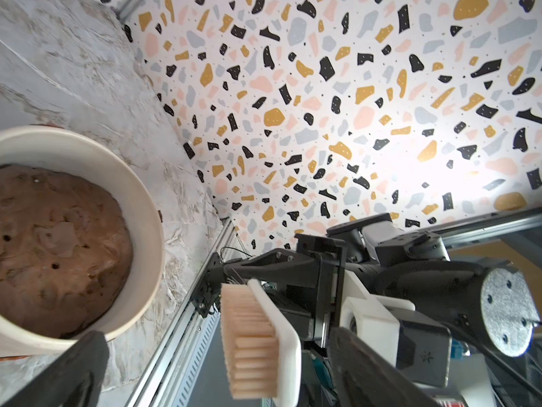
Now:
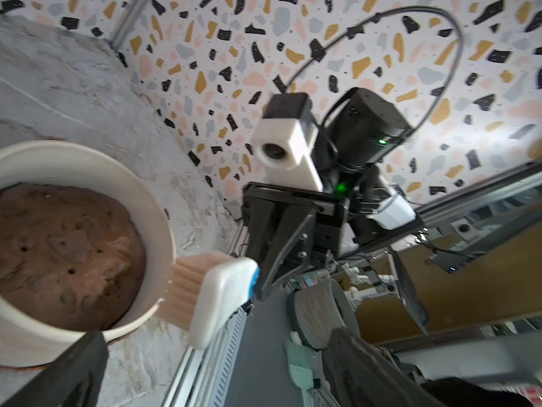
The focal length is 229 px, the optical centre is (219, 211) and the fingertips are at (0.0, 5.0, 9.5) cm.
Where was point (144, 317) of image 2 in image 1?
[131, 321]
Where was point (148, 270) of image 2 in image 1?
[133, 270]
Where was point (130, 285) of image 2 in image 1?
[113, 284]
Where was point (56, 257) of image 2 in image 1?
[40, 249]
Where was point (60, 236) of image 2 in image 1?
[47, 227]
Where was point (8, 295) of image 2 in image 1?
out of view
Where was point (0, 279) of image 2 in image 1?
out of view
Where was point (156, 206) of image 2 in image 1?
[150, 207]
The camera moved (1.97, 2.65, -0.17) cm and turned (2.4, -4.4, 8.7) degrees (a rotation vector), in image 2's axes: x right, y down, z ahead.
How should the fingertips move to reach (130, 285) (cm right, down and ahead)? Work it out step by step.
In image 1: (113, 284)
Lens distortion: small
With the camera's turn undone = (113, 284) rotated by (-2.4, 4.4, -8.7) degrees = (145, 306)
Shift in y = 306 − 285 = 21 px
Pixels from centre = 306 − 211 = 95 px
Depth = (focal length × move down − pixels from centre × move ahead) / shift = (229 × 2.65 − 95 × (-0.17)) / 21 = (606.85 − (-16.15)) / 21 = 623 / 21 = 29.7 cm
Right of the camera ≈ -11.5 cm
Down from the camera ≈ 9.0 cm
Offset = (right, down, depth) − fingertips = (-11.5, 9.0, 29.7) − (0.0, 5.0, 9.5) = (-11.5, 4.0, 20.2) cm
Between the fingers? no
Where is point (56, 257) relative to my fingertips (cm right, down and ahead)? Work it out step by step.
In image 1: (40, 249)
Lens distortion: small
With the camera's turn undone = (40, 249) rotated by (-2.4, 4.4, -8.7) degrees = (73, 281)
Shift in y = 281 − 257 = 24 px
Pixels from centre = 281 − 211 = 70 px
Depth = (focal length × move down − pixels from centre × move ahead) / shift = (229 × 2.65 − 70 × (-0.17)) / 24 = (606.85 − (-11.9)) / 24 = 618.75 / 24 = 25.8 cm
Right of the camera ≈ -18.4 cm
Down from the camera ≈ 4.8 cm
Offset = (right, down, depth) − fingertips = (-18.4, 4.8, 25.8) − (0.0, 5.0, 9.5) = (-18.4, -0.2, 16.3) cm
Between the fingers? no
